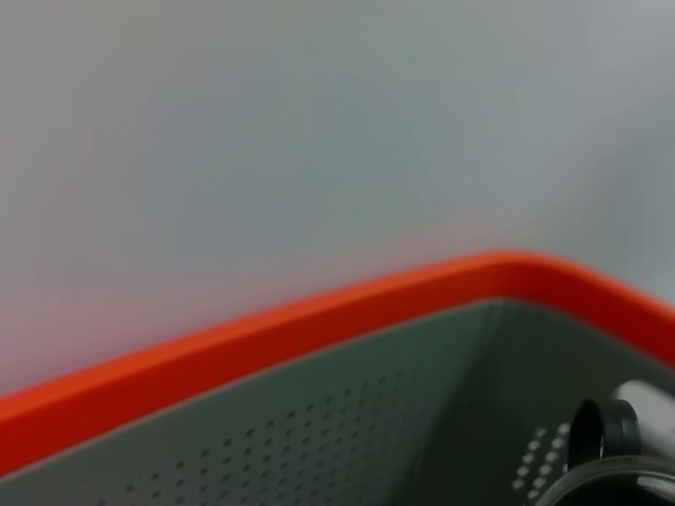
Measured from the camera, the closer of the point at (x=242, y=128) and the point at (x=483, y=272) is the point at (x=242, y=128).
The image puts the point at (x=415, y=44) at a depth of 231 mm.
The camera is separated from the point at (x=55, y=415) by 198 mm.
